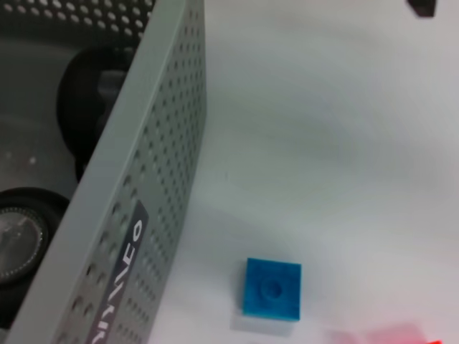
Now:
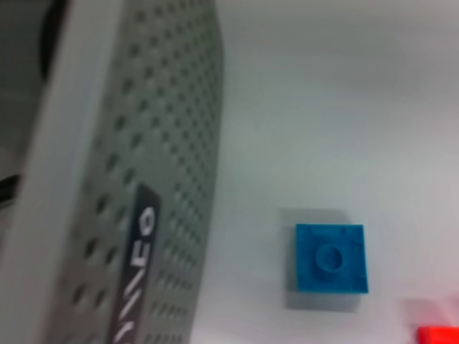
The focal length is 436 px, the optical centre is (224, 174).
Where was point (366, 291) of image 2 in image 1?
[298, 318]
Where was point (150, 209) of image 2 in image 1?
[140, 222]
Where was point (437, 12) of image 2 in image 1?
[379, 105]
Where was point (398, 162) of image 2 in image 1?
[335, 219]
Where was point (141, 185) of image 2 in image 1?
[138, 202]
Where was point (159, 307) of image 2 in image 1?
[132, 304]
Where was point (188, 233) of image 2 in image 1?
[160, 251]
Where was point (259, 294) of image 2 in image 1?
[209, 314]
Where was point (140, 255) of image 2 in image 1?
[128, 255]
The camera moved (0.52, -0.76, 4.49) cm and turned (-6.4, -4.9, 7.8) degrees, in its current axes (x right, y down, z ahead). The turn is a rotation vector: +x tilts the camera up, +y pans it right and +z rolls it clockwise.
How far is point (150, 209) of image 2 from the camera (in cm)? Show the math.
In image 1: (140, 222)
Lens distortion: small
Corrected for the turn = (140, 222) rotated by (6.4, 4.9, -7.8) degrees = (182, 181)
Disparity in x = 182 - 150 = 32 px
Pixels from centre = 182 - 224 = -42 px
Depth = (focal length · move right - pixels from centre · move ahead) / disparity = (436 · 0.52 - (-42) · 4.49) / 32 = (226.72 - (-188.58)) / 32 = 415.3 / 32 = 13.0 cm
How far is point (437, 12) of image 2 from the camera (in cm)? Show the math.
In image 1: (379, 105)
Lens distortion: small
Corrected for the turn = (379, 105) rotated by (6.4, 4.9, -7.8) degrees = (412, 26)
Disparity in x = 412 - 437 = -25 px
Pixels from centre = 412 - 224 = 188 px
Depth = (focal length · move right - pixels from centre · move ahead) / disparity = (436 · 0.52 - 188 · 4.49) / (-25) = (226.72 - 844.12) / (-25) = -617.4 / (-25) = 24.7 cm
